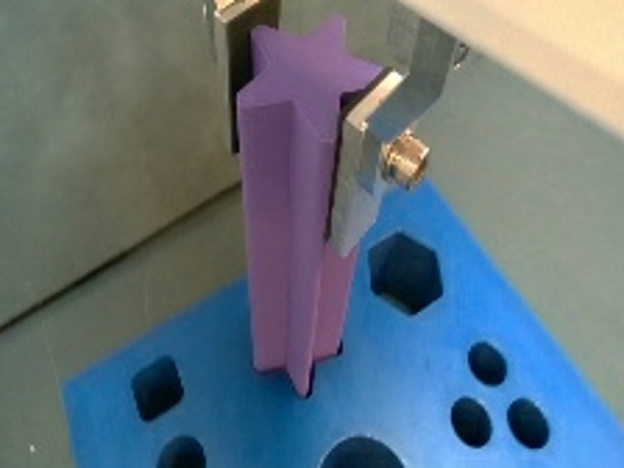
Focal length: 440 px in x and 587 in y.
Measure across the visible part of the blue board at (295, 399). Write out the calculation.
Actual span ≈ 26.0 cm
Opposite edges: (65, 399), (597, 399)
Span in the image = 597 - 65 = 532 px
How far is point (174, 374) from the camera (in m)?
0.24
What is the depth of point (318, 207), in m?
0.13
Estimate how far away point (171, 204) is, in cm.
32.5
